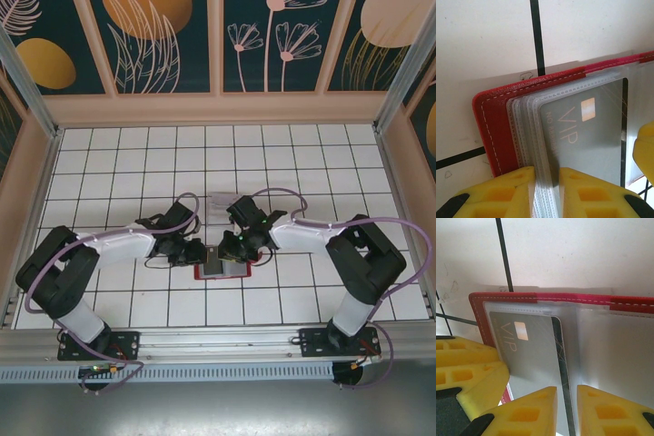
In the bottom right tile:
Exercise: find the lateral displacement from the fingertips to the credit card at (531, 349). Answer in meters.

left: 0.021 meters

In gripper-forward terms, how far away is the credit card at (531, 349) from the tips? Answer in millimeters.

22 millimeters

